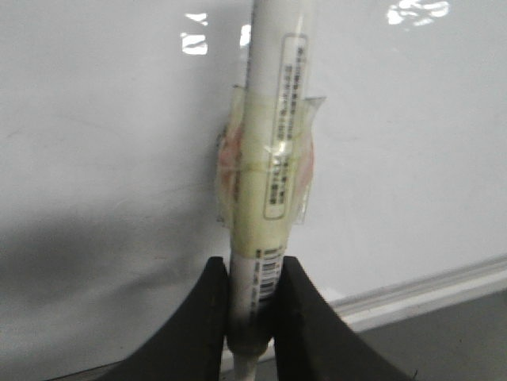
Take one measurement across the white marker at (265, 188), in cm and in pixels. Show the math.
Physical size ~ 1.4 cm
Edges: (236, 185), (294, 191)
Apparent size = sqrt((294 - 236)**2 + (191 - 185)**2) = 58 px
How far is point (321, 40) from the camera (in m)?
0.135
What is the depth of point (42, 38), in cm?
11.5
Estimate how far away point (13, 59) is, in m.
0.116
